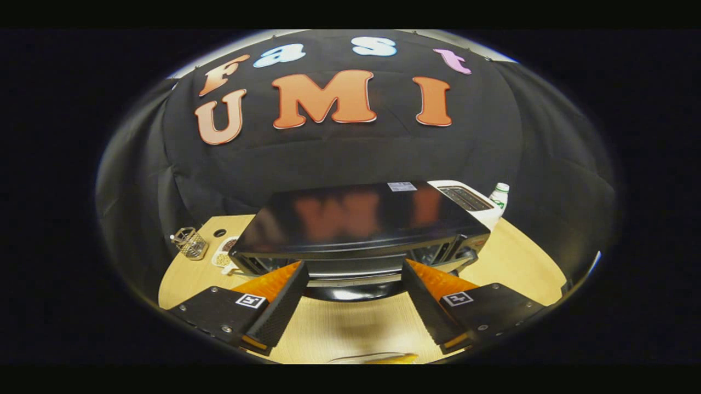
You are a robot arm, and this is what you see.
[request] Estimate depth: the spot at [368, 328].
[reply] 26.3 centimeters, roughly.
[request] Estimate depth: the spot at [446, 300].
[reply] 7.2 centimeters, roughly.
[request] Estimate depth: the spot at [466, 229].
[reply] 23.0 centimeters, roughly.
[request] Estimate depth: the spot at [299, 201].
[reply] 35.0 centimeters, roughly.
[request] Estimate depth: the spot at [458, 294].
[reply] 7.4 centimeters, roughly.
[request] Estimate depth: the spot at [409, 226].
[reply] 25.4 centimeters, roughly.
